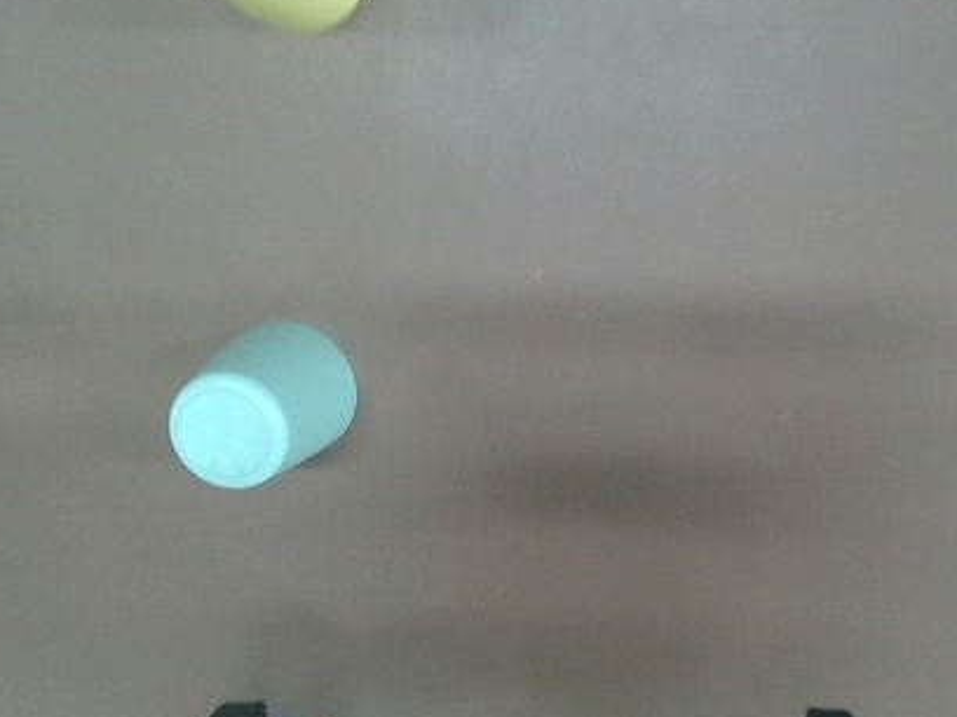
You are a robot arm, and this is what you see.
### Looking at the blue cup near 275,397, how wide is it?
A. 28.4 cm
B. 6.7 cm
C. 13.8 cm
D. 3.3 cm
B.

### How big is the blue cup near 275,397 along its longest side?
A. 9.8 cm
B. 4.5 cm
A.

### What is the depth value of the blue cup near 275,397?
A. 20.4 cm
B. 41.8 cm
B.

